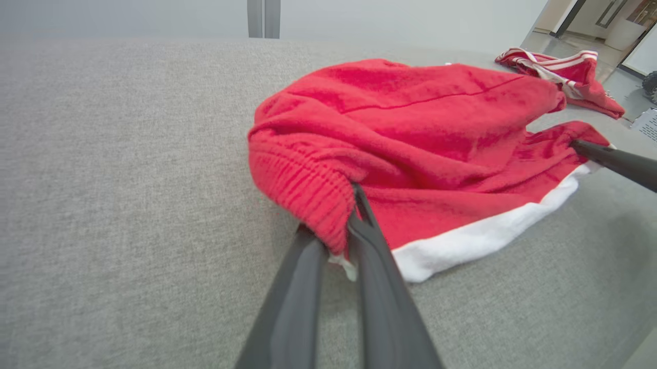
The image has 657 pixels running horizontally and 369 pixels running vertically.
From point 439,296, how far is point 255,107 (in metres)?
0.194

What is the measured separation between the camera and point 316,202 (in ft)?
0.280

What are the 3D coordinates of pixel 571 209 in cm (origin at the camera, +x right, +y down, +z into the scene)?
(21.3, 2.9, 21.1)

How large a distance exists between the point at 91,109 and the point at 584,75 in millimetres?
603

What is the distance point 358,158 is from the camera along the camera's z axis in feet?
0.391

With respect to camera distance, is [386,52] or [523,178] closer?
[523,178]

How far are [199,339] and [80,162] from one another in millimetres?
133

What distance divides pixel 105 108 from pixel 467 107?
262mm

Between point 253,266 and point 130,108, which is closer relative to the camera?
point 253,266

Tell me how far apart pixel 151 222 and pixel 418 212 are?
14.8cm

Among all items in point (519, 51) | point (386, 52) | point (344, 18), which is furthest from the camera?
point (344, 18)

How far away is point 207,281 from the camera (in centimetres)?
12.2

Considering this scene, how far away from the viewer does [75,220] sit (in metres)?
0.127

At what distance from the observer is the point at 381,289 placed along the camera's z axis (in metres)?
0.061

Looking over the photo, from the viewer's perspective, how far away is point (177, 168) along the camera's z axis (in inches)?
6.27

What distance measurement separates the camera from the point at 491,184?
17.0cm

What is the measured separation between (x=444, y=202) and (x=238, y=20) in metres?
0.652

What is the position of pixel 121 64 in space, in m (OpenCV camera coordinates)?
(-0.200, -0.109, 0.234)

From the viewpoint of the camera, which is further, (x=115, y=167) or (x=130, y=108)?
(x=130, y=108)

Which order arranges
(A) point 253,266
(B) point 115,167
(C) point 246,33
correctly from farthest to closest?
(C) point 246,33 → (B) point 115,167 → (A) point 253,266

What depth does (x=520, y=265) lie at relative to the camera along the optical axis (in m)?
0.166

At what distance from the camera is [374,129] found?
0.144 m

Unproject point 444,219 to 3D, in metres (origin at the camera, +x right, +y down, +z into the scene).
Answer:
(0.068, 0.025, 0.146)
